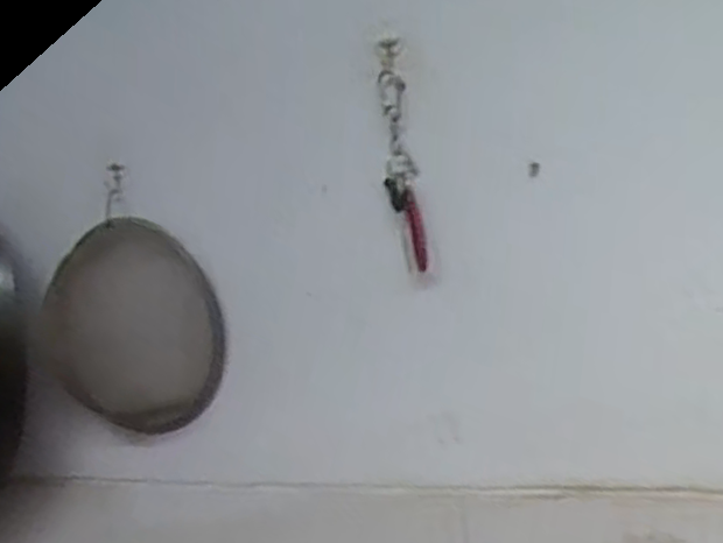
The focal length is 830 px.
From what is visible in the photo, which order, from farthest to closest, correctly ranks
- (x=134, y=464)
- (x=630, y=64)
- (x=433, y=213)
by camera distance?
1. (x=134, y=464)
2. (x=433, y=213)
3. (x=630, y=64)

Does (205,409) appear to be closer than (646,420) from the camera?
No

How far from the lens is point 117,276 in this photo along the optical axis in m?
0.84

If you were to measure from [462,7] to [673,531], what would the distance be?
431 mm

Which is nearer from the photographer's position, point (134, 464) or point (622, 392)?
point (622, 392)

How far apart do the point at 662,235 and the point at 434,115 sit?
0.650 feet

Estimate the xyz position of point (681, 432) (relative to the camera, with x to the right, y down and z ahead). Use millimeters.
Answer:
(242, 122, 633)

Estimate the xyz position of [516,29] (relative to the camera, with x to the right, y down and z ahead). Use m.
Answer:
(0.117, -0.183, 0.630)

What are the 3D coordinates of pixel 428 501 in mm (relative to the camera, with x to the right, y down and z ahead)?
(56, 192, 696)

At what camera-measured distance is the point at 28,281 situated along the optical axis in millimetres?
849

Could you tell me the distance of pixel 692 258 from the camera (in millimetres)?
613

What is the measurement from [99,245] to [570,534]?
50.9cm

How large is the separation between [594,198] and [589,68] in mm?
96

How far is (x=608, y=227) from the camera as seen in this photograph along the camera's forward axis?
2.065ft

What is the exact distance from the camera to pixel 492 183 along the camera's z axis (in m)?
0.65

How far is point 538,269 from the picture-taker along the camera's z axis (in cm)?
65.2

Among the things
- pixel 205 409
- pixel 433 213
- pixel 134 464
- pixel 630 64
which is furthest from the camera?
pixel 134 464

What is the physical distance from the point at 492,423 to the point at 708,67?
1.034 ft

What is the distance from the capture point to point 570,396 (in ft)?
2.17

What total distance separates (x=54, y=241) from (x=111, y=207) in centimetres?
13.0

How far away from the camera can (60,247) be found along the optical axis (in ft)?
2.98

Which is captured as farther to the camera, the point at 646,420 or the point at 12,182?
the point at 12,182

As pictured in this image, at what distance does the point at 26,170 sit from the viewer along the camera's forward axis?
0.91 meters
